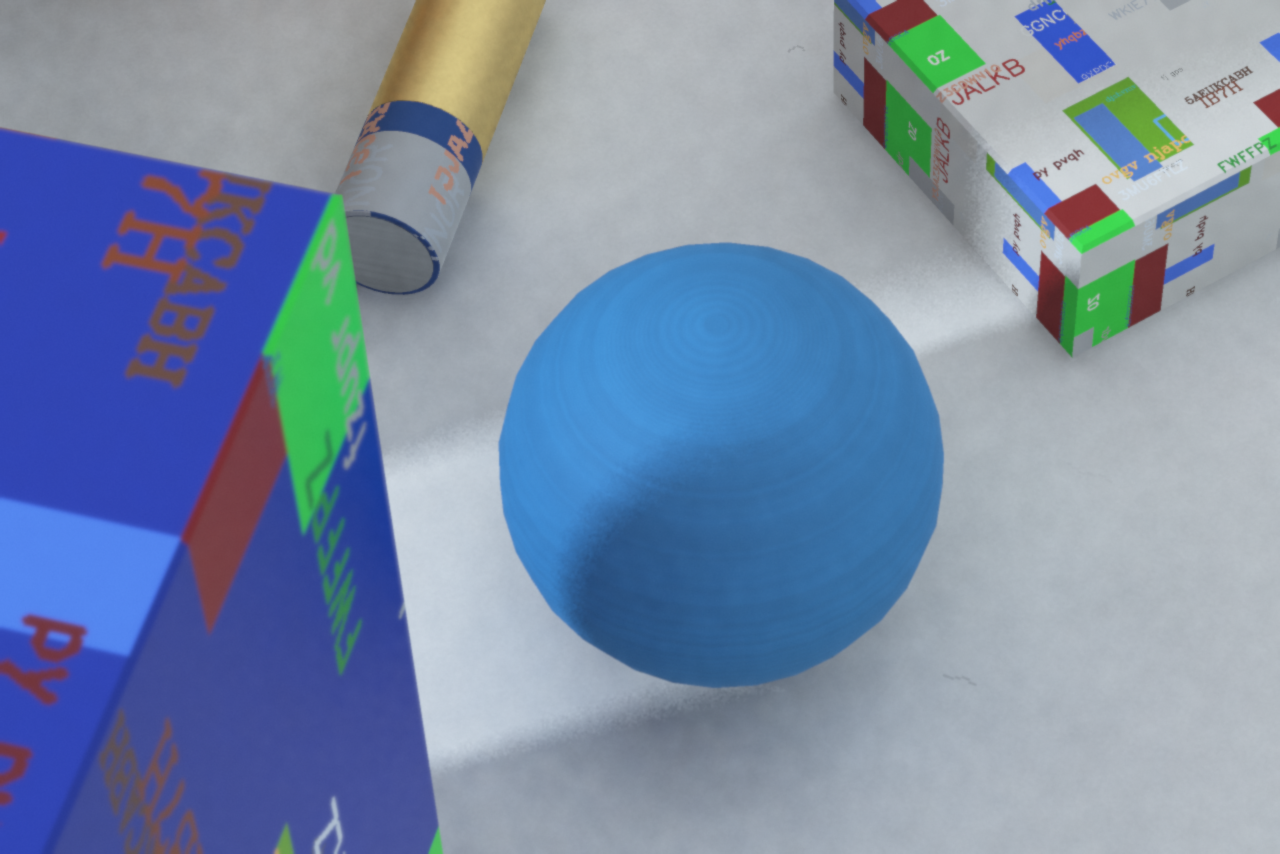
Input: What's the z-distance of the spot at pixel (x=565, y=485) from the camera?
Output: From the lens, the spot at pixel (x=565, y=485) is about 21.1 inches away.
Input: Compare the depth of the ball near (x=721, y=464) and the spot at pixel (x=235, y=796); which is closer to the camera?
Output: Out of the ball near (x=721, y=464) and the spot at pixel (x=235, y=796), closest to the camera is the spot at pixel (x=235, y=796).
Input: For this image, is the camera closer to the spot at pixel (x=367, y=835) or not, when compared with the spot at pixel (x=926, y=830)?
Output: yep
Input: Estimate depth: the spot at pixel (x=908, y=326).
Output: The range from the camera to the spot at pixel (x=908, y=326) is 24.4 inches.
